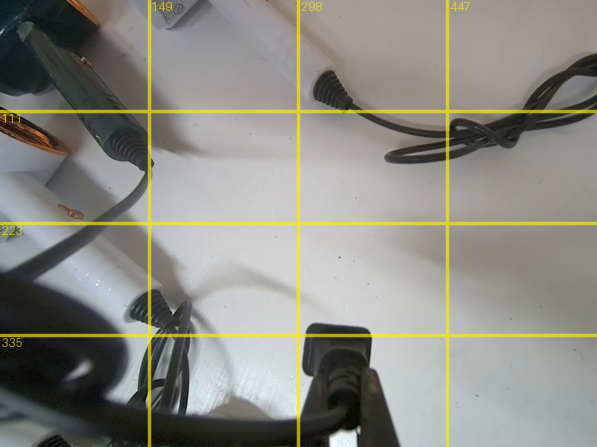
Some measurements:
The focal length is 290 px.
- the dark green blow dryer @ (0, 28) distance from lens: 29 centimeters
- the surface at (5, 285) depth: 6 centimeters
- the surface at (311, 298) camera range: 22 centimeters
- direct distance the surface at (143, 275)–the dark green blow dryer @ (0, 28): 24 centimeters
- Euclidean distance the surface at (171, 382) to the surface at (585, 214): 31 centimeters
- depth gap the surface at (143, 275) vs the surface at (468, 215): 5 centimeters
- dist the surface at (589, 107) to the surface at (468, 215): 11 centimeters
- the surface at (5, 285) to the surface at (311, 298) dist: 17 centimeters
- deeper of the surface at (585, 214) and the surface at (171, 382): the surface at (171, 382)
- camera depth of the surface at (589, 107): 18 centimeters
